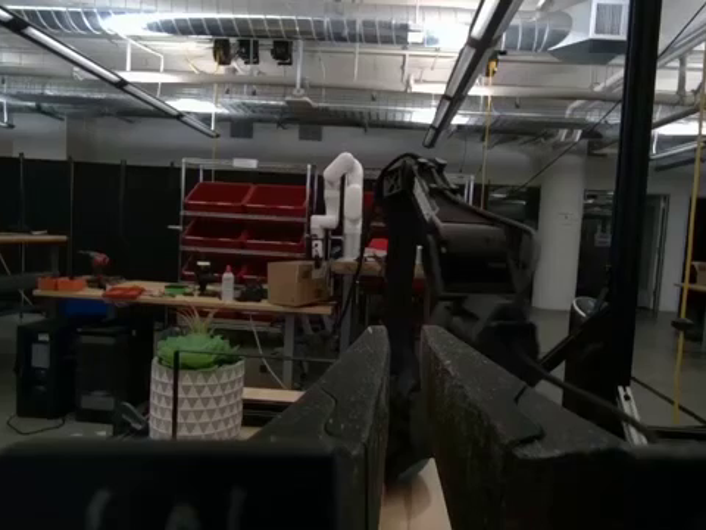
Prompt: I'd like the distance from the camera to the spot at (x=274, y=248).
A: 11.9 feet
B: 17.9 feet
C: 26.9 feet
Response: A

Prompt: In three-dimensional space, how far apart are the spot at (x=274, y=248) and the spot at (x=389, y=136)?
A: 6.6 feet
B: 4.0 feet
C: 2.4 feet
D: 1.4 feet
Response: A

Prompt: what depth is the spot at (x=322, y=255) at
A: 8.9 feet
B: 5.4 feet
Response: A

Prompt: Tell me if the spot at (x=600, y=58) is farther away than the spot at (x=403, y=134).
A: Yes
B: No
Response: B

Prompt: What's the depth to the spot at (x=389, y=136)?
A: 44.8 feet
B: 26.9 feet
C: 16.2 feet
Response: C

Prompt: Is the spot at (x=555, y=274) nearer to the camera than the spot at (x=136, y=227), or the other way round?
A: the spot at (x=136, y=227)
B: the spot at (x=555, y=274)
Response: A

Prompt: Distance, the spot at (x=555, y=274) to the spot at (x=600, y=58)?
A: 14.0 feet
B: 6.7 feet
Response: B

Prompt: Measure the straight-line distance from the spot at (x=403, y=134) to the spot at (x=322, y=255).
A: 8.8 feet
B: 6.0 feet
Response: A

